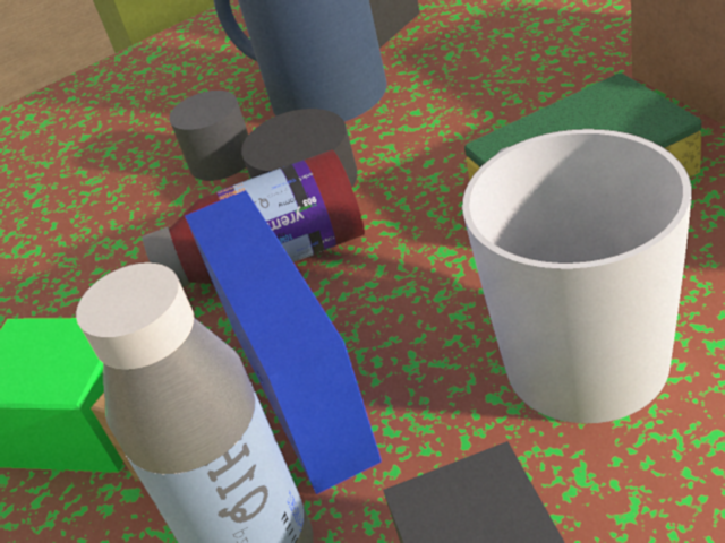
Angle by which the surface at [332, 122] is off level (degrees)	0
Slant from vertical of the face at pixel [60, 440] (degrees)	0
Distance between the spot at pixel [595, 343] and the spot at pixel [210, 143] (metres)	0.275
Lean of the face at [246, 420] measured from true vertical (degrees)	0
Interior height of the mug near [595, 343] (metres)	0.083
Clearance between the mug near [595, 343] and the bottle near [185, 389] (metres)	0.090
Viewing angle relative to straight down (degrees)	50
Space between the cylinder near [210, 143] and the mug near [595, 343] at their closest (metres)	0.184
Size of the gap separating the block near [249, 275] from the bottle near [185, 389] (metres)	0.008
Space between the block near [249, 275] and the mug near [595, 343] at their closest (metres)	0.055
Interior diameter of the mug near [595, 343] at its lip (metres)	0.072
